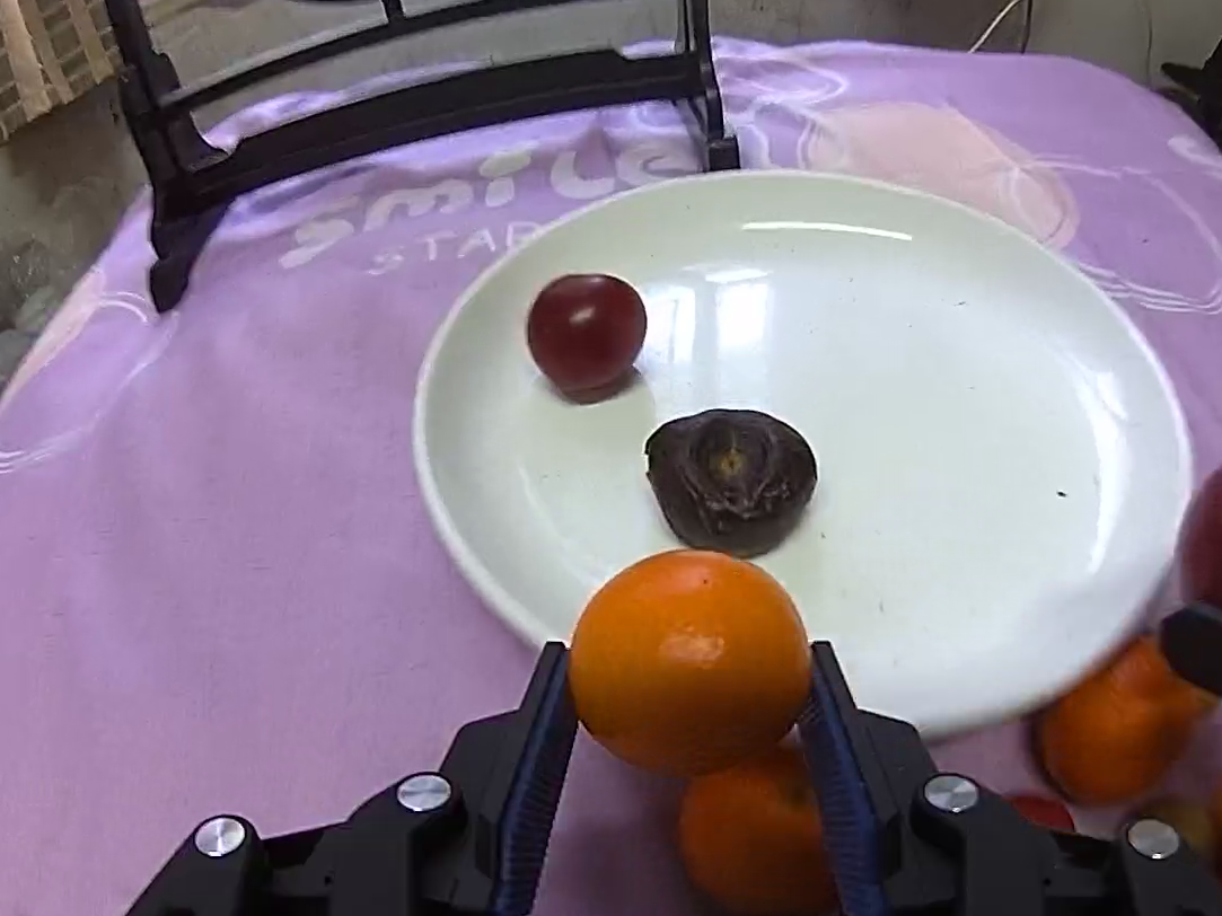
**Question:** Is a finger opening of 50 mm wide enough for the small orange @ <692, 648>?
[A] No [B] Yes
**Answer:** B

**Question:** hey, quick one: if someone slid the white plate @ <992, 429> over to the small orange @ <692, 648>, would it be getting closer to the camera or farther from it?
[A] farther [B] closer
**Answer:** B

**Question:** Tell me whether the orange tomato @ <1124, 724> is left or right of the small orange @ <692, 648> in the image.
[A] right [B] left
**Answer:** A

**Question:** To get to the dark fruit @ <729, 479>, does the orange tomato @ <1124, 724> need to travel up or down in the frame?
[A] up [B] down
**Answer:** A

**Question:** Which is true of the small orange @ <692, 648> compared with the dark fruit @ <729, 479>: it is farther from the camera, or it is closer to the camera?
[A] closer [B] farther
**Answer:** A

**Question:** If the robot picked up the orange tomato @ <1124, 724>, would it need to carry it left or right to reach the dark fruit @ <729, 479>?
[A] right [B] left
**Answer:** B

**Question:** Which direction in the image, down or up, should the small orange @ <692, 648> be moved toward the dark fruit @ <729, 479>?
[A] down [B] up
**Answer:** B

